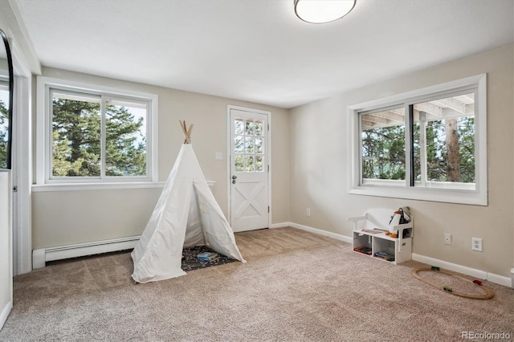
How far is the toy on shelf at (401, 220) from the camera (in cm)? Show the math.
Opposite edges: (403, 206), (403, 237)
Physical size: about 35.2 cm
Size in the image = 237 - 206 = 31 px
Focal length: about 280 px
Distance from the camera = focal length * physical size / size in the image = 280 * 35.2 / 31 = 317.9 cm
